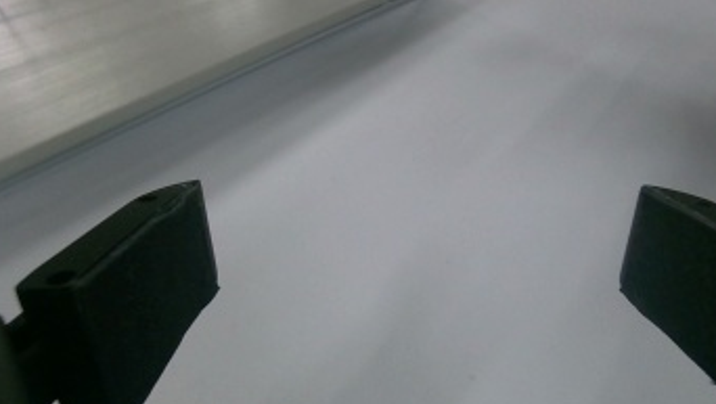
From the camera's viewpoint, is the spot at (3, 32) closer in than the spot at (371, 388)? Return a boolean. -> false
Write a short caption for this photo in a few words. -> Open gripper above a pale surface
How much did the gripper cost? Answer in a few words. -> Can't tell from the photo
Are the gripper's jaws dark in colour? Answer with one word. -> Yes
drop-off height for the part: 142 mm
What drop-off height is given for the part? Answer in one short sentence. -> The drop-off height is 142 mm.
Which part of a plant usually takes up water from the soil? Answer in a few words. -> The roots
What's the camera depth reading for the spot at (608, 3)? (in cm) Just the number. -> 38.8
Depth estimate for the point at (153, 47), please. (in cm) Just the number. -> 27.5
